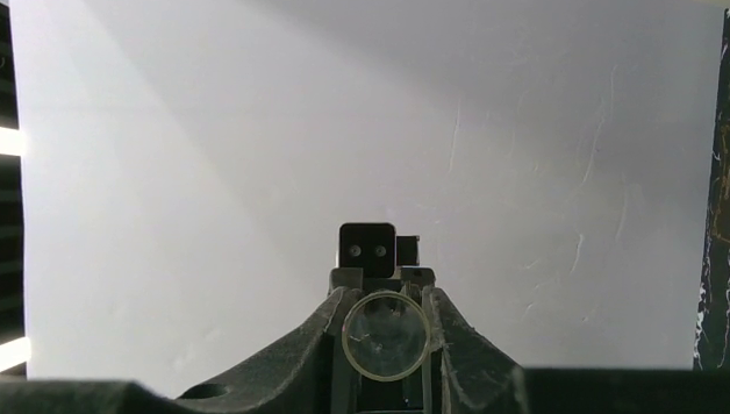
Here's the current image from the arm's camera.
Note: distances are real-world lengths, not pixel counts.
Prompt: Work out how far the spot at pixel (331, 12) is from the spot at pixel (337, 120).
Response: Roughly 143 millimetres.

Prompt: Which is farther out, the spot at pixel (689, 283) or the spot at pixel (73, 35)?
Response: The spot at pixel (73, 35), by depth.

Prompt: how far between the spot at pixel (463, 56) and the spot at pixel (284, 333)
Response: Roughly 461 millimetres in a straight line.

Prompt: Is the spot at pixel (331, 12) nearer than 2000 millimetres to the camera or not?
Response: yep

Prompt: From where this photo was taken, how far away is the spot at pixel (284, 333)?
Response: The spot at pixel (284, 333) sits about 730 millimetres away.

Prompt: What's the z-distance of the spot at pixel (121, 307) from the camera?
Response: Looks like 754 millimetres.

